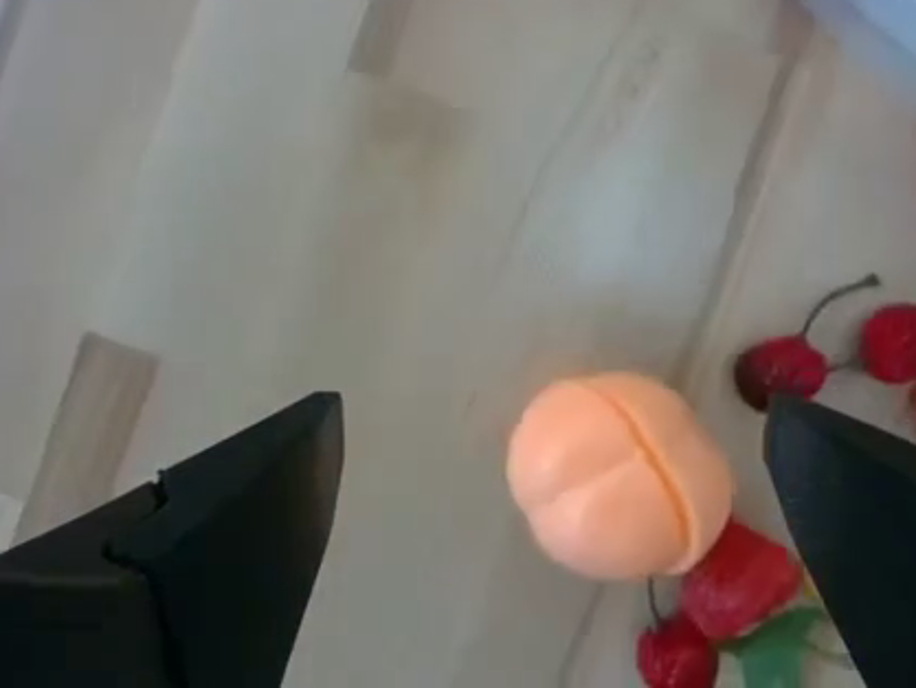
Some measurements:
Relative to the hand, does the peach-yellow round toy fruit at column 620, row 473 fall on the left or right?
Right for the peach-yellow round toy fruit at column 620, row 473.
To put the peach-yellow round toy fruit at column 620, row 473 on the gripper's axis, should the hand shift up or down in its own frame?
Go down.
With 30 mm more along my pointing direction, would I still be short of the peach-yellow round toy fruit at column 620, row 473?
Yes.
